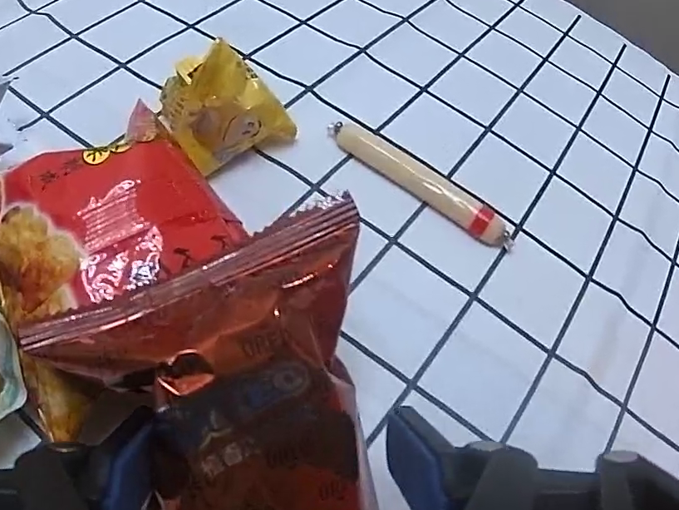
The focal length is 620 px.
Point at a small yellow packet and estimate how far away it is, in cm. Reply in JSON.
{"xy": [223, 112], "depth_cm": 23.0}
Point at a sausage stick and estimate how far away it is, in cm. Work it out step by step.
Location: (417, 184)
Endpoints: (334, 124), (513, 243)
Apparent size = √((513 - 334)² + (243 - 124)²) = 215 px
Actual size ≈ 9.3 cm
Distance from the camera = focal length × actual size / apparent size = 620 × 9.3 / 215 = 26.8 cm
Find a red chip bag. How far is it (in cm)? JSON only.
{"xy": [95, 225], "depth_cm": 16.0}
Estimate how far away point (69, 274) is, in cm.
15.5
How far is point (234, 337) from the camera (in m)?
0.122
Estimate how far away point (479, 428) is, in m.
0.204
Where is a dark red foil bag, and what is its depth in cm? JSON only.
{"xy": [243, 375], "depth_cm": 12.1}
